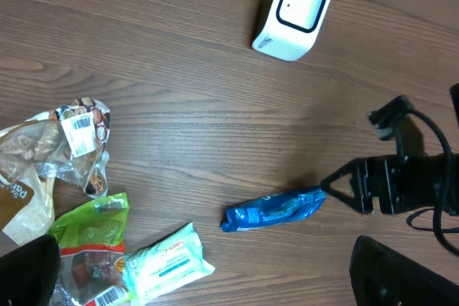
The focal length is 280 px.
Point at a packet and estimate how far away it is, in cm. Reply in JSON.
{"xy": [168, 264], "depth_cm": 40.3}
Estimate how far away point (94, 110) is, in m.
0.349
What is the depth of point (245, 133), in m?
0.469
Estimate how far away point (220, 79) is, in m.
0.459
